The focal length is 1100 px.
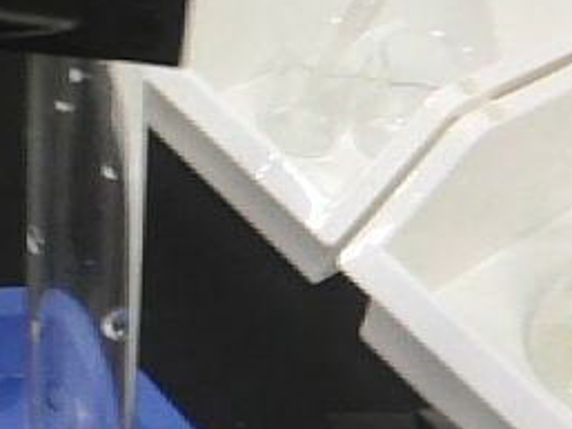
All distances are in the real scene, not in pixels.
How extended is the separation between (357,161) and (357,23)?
105 millimetres

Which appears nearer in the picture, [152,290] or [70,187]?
[70,187]

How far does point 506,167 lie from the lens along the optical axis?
49.8 cm

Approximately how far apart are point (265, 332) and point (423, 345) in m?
0.086

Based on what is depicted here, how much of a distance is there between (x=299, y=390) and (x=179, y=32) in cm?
35.1

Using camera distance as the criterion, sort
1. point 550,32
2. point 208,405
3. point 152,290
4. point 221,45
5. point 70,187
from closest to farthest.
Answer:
point 70,187 → point 208,405 → point 152,290 → point 221,45 → point 550,32

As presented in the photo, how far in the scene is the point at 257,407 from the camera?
1.544ft

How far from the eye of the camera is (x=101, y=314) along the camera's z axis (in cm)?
15.8

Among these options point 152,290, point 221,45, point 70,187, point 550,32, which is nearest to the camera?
point 70,187

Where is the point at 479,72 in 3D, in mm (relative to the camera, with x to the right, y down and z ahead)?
(82, -61, 491)

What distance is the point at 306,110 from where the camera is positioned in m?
0.556

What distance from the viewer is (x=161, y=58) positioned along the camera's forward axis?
0.486 feet

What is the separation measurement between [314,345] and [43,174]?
35.6 cm

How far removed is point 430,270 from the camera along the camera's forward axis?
507 millimetres

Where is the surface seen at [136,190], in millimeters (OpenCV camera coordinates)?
(-21, -3, 160)

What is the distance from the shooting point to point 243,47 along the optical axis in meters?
0.565

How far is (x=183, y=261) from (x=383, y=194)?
0.351ft

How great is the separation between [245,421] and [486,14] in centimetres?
29.8

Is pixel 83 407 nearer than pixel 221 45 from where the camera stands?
Yes

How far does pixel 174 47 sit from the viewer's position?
5.82 inches

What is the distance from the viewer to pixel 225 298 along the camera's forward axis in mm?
510

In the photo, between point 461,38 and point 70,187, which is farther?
point 461,38

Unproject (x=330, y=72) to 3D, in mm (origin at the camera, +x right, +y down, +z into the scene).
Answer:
(23, -73, 581)
